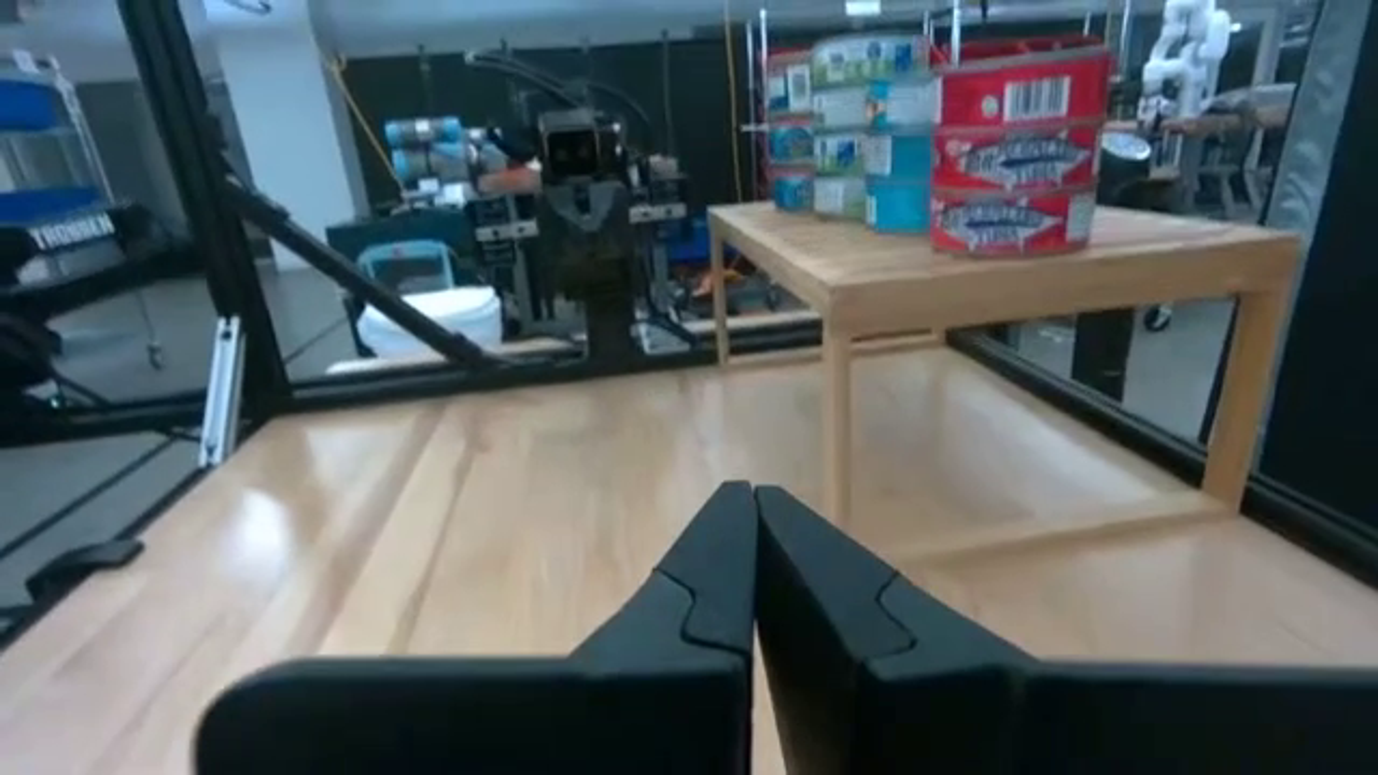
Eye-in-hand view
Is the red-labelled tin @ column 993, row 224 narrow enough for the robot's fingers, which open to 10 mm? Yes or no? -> No
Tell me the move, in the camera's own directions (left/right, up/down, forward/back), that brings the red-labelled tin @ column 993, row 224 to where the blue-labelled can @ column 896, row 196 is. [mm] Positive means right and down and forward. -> (-23, -40, 92)
